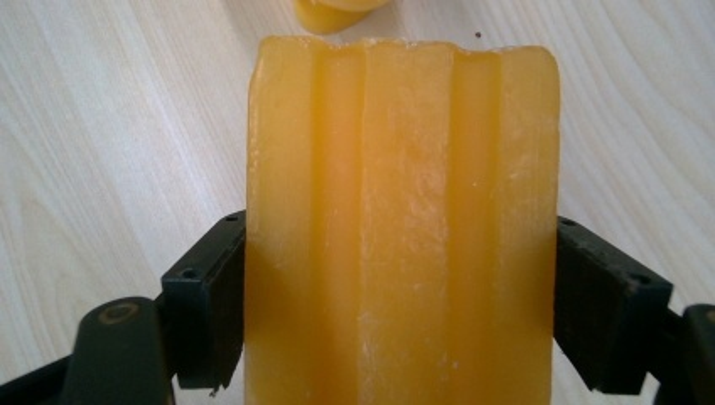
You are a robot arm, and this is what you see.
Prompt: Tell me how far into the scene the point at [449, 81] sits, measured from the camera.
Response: 0.077 m.

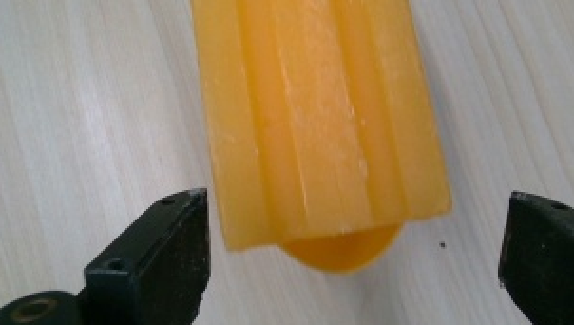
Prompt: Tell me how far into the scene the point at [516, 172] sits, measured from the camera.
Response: 0.204 m.

